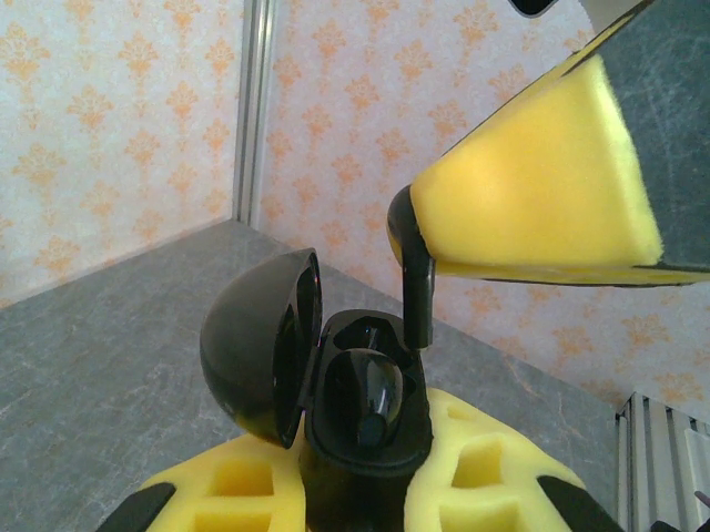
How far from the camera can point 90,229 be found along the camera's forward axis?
607 mm

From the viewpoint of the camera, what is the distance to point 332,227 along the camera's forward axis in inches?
30.98

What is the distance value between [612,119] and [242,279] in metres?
0.065

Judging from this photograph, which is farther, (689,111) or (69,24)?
(69,24)

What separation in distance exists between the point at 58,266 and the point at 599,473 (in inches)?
28.52

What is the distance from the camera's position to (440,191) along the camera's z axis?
7.4 centimetres

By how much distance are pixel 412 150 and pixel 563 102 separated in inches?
24.09

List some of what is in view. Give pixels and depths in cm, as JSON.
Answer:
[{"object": "open black charging case", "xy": [366, 416], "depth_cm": 6.0}, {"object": "black earbud", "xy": [416, 288], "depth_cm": 8.0}]

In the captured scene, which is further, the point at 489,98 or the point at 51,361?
the point at 489,98

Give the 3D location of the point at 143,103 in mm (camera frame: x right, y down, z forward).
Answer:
(-285, -227, 600)

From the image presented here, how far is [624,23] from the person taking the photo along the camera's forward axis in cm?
7.2

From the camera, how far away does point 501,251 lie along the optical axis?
0.239ft

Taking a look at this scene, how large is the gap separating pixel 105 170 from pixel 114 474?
398 millimetres

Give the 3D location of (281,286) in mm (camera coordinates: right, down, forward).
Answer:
(-11, 3, 70)

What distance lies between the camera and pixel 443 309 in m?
0.733

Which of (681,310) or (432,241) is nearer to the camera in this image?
(432,241)

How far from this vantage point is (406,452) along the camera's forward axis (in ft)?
0.208

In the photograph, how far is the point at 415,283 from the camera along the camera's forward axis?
0.080m
